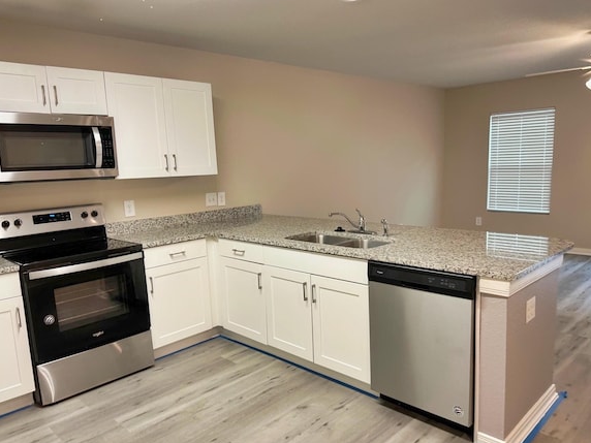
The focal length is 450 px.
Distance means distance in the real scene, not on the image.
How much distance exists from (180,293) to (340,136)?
2.79 meters

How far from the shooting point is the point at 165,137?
10.9ft

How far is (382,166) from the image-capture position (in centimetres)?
587

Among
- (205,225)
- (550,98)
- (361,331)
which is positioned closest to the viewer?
(361,331)

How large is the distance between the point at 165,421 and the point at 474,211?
5.74 m

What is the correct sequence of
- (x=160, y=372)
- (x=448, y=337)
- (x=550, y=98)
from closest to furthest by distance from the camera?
(x=448, y=337)
(x=160, y=372)
(x=550, y=98)

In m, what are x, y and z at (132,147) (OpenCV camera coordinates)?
(-1.14, -0.52, 3.14)

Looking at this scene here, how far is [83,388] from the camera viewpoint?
2767 mm

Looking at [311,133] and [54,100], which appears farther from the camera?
[311,133]

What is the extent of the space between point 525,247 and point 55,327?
2.70 metres

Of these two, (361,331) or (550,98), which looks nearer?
(361,331)

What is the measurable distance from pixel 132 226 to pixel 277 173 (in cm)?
158

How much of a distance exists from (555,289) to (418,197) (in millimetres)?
4254

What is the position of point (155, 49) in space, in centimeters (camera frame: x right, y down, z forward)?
(-110, -135, 354)

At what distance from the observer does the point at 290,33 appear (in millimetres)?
3364

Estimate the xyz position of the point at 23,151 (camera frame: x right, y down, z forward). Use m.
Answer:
(-1.60, -0.41, 2.63)

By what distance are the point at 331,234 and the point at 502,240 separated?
109 centimetres

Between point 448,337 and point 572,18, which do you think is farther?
point 572,18

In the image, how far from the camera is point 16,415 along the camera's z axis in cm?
257

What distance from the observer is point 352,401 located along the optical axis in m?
2.60

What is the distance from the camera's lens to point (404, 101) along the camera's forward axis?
6131mm

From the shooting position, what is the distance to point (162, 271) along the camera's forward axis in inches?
124

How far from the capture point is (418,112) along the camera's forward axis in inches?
253
